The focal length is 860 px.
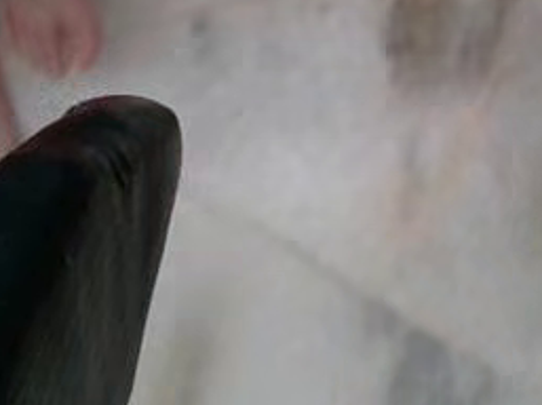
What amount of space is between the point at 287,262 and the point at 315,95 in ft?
0.434

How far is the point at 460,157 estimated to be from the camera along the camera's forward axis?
2.105 ft

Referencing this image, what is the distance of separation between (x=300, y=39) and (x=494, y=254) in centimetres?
22.5

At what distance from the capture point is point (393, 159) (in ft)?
2.160

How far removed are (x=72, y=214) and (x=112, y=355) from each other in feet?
0.062

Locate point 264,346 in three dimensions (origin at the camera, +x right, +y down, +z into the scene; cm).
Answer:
(-0.2, 11.1, 70.0)

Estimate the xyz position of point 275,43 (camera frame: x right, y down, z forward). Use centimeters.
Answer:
(0.4, -12.8, 68.3)

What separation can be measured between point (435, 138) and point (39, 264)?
0.599m

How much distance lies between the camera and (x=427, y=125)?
64.8 cm

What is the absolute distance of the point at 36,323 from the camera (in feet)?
0.216

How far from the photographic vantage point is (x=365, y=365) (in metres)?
0.675

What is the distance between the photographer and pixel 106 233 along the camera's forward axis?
0.080 m

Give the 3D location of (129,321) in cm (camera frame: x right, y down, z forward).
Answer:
(-1.4, 1.2, 9.2)

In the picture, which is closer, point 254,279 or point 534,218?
point 534,218

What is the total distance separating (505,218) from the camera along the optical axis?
2.081ft

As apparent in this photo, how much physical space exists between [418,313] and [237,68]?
240mm

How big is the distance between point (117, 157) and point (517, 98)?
58.1cm

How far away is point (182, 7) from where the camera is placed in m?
0.708

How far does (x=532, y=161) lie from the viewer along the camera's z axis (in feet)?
2.050
